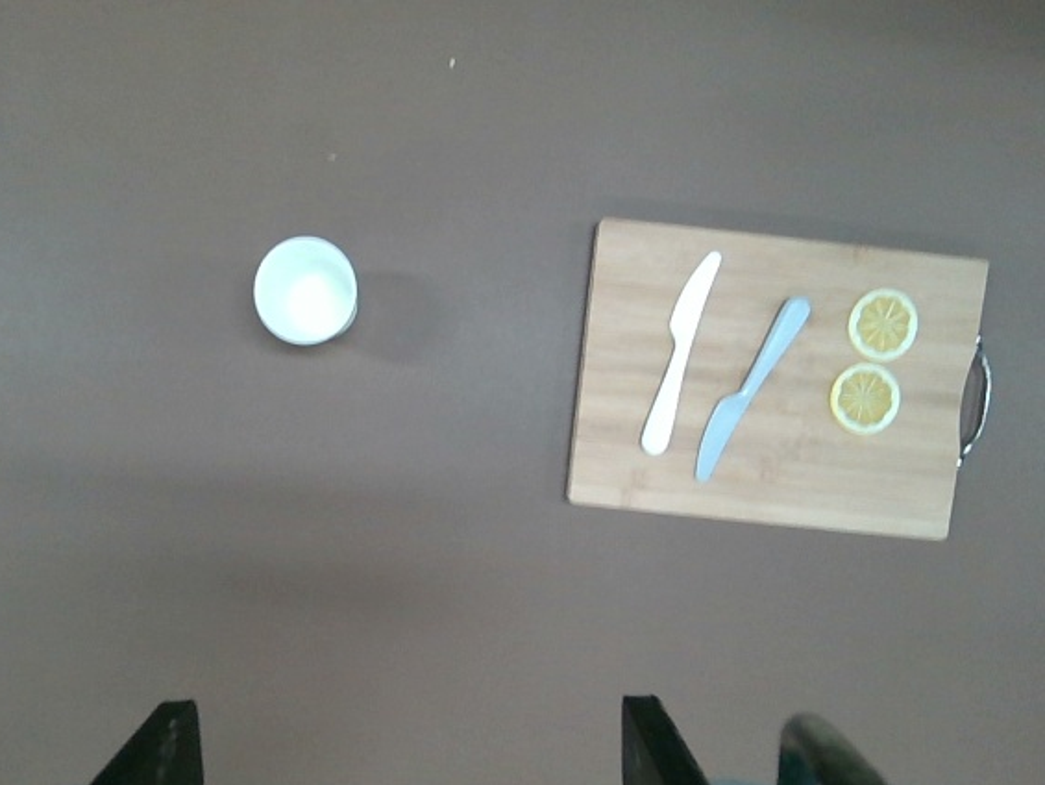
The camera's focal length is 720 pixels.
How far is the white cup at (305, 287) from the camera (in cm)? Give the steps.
Physical size ≈ 8.1 cm
Opposite edges: (305, 236), (305, 345)
Size in pixels = 345 − 236 = 109 px
Distance = focal length × physical size / size in pixels = 720 × 8.1 / 109 = 53.5 cm
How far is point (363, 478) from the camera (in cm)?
61.8
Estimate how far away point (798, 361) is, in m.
0.600
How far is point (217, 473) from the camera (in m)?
0.618
